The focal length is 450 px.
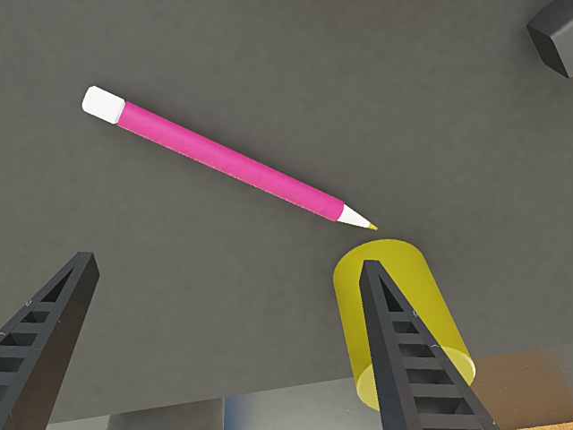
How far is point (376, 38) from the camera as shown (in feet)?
0.472

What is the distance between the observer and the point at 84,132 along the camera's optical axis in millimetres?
155

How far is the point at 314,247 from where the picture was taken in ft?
0.641

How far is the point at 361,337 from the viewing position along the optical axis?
0.166m

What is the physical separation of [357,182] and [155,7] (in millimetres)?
94

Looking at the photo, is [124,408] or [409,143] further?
[124,408]

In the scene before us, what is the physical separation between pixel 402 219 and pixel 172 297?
11.0cm

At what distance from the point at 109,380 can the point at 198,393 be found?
0.050 m

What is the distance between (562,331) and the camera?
0.797 ft

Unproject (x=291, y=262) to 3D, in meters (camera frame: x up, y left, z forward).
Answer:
(-0.021, -0.002, 0.200)

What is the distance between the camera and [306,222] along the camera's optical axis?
0.612 feet

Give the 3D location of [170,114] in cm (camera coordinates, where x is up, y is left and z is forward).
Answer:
(3.5, 4.0, 15.4)

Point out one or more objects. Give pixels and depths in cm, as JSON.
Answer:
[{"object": "cylinder", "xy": [417, 292], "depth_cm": 17.0}, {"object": "pen", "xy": [217, 156], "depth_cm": 15.6}]

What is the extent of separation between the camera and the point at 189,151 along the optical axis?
15.3 centimetres

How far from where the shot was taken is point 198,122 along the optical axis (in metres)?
0.156

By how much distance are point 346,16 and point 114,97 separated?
7.8 cm
